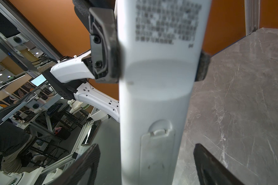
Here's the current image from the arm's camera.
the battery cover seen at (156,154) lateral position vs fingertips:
0.3 in right.
